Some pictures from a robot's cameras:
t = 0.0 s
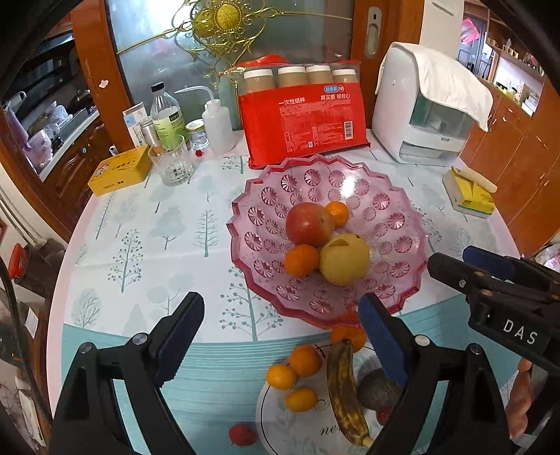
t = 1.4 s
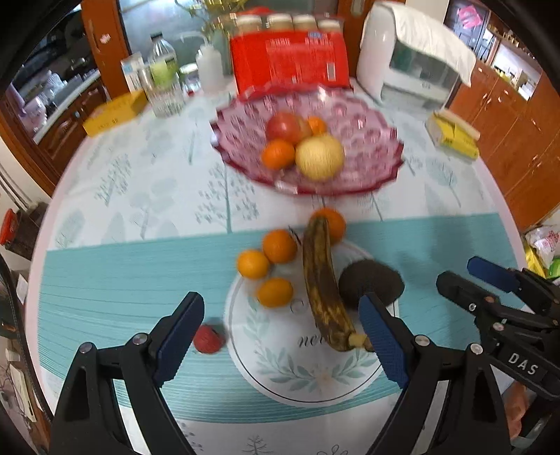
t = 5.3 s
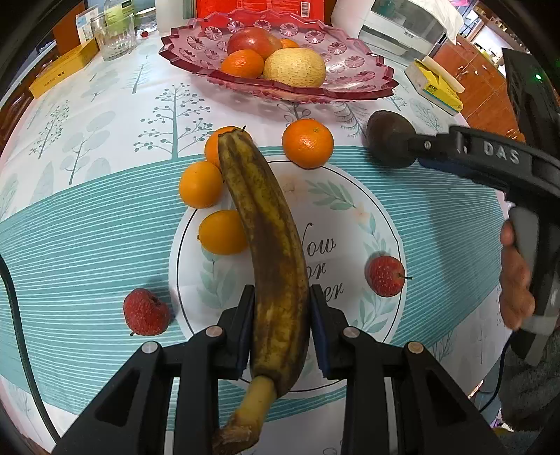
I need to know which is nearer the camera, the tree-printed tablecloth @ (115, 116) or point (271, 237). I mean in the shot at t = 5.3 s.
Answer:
Looks like point (271, 237).
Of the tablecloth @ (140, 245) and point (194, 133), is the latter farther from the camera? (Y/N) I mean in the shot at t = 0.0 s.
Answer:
Y
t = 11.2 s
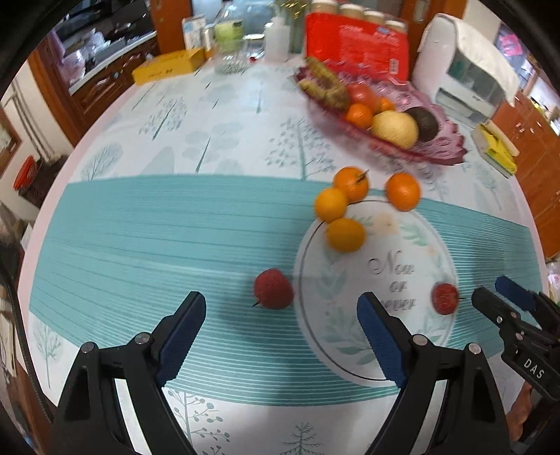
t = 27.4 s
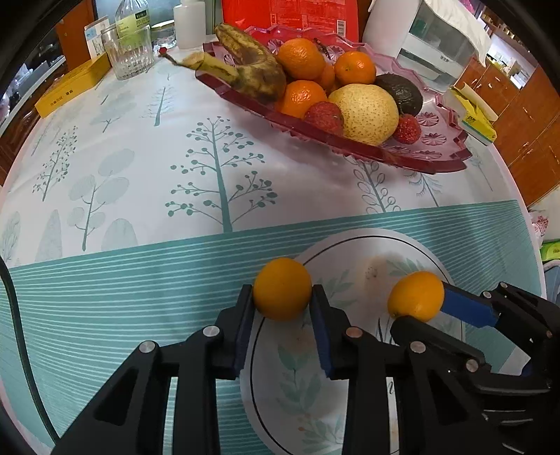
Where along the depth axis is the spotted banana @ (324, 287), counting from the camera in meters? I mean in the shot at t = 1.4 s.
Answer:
Depth: 0.205 m.
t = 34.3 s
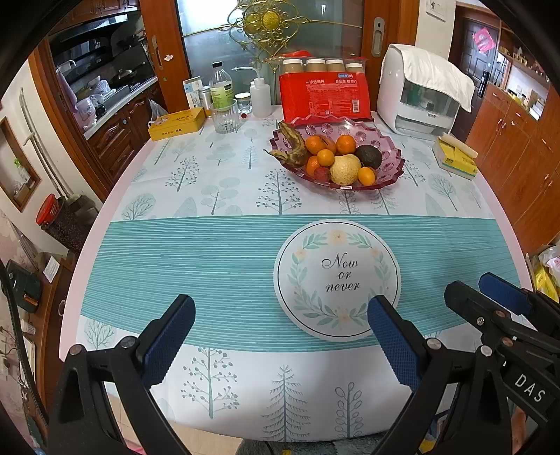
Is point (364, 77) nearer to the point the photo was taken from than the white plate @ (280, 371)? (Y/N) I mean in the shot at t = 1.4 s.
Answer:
N
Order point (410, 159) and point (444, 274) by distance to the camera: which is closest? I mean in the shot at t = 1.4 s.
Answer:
Pretty sure it's point (444, 274).
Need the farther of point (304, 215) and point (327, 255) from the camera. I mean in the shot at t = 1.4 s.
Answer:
Farther: point (304, 215)
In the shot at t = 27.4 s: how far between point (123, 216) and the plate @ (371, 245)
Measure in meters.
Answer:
Around 0.196 m, point to point.
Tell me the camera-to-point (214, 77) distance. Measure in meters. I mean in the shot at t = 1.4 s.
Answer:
The camera is 0.401 m from point (214, 77).
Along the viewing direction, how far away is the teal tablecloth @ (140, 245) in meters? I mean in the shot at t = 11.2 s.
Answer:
That's 0.195 m.
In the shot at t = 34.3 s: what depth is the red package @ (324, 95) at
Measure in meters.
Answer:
Looks like 0.491 m.
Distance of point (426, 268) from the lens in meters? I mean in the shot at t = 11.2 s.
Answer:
Somewhere near 0.199 m.
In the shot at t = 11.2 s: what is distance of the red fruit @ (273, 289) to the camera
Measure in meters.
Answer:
I'd say 0.158 m.
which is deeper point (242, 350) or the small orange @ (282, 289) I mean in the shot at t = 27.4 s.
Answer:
The small orange @ (282, 289) is farther.
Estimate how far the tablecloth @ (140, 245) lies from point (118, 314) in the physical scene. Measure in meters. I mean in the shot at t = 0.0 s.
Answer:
Roughly 0.133 m.
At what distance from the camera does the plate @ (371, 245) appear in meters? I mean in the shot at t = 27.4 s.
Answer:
0.154 m, roughly.
